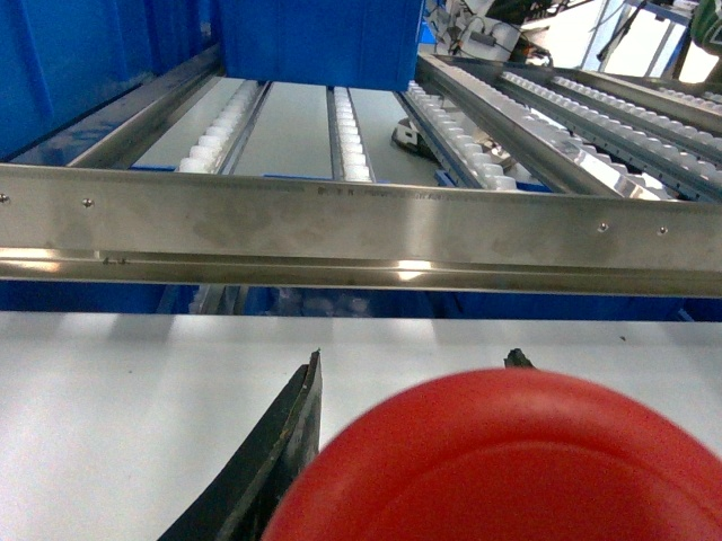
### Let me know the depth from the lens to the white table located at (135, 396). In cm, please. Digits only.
37.8

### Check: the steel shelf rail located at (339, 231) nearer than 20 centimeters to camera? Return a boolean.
False

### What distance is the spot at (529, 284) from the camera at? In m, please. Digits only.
0.401

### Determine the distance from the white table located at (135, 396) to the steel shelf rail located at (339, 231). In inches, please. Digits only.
8.6

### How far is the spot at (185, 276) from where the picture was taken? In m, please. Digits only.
0.366

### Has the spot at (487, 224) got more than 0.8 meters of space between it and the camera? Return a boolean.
False

